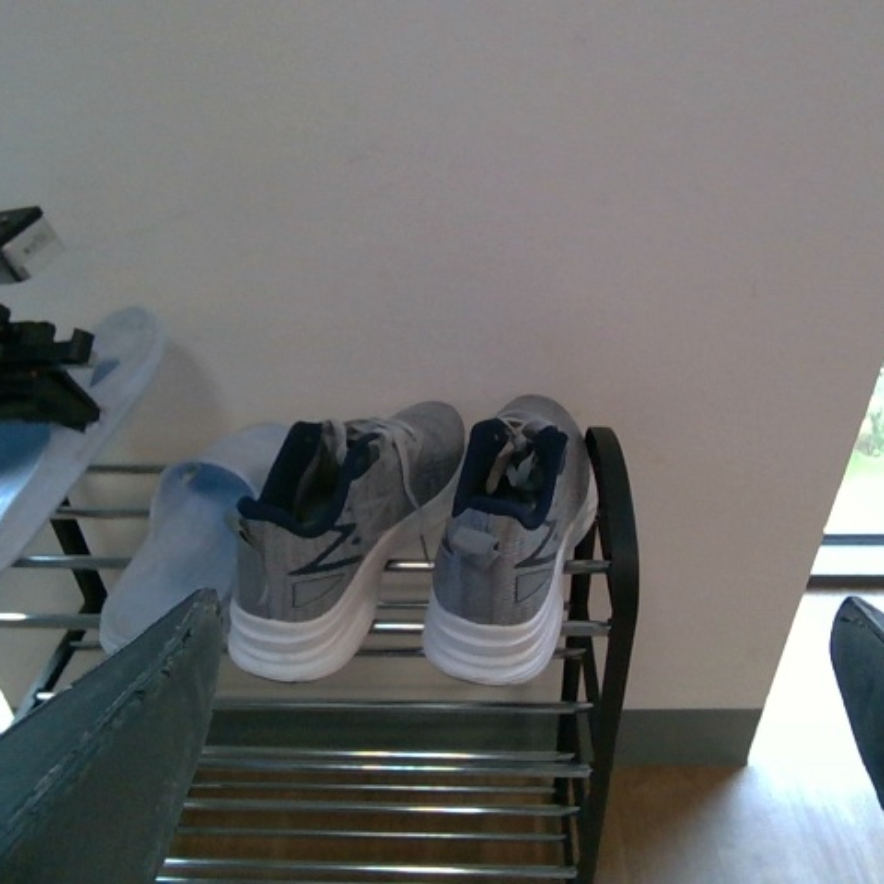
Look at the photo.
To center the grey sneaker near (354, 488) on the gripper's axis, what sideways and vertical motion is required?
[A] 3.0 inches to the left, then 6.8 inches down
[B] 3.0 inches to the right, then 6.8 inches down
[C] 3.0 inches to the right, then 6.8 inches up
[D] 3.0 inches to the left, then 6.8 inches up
A
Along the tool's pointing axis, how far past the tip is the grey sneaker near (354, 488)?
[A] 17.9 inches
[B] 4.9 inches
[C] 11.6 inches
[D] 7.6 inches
C
